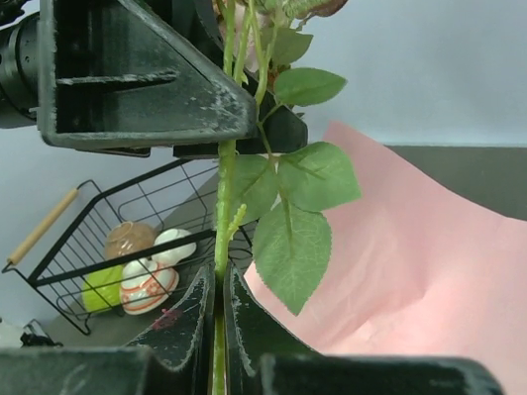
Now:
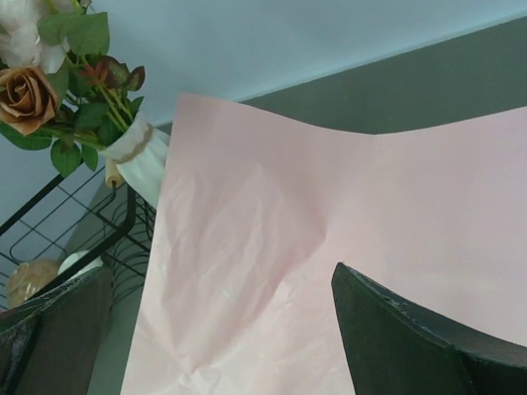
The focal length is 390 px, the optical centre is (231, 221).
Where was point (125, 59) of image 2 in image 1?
hidden
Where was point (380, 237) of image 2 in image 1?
[484, 315]
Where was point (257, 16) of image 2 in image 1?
[418, 71]
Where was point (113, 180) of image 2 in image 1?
hidden
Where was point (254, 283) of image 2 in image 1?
[341, 313]
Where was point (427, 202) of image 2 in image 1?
out of view
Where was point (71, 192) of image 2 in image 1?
[190, 175]
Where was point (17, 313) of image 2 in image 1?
on the gripper
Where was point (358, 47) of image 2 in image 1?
[512, 127]
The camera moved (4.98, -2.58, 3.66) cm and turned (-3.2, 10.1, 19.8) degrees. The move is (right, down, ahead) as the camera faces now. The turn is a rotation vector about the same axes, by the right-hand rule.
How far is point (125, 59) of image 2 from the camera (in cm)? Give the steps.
In image 1: hidden, so can't triangulate
Depth ≈ 84.9 cm
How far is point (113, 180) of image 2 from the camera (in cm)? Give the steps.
In image 1: hidden, so can't triangulate
Depth ≈ 46.3 cm
